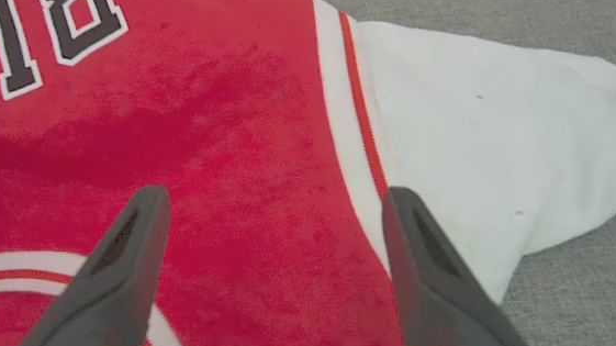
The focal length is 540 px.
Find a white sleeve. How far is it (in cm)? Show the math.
Position in the image: (529, 133)
Edge pixels: (437, 32), (604, 220)
Size in the image = sqrt((604 - 437)^2 + (220 - 32)^2) = 251 px
Actual size ≈ 8.9 cm
Distance = focal length * actual size / size in the image = 540 * 8.9 / 251 = 19.1 cm
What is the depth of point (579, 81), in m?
0.190
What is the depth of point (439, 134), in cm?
18.4
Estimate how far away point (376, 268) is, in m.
0.157
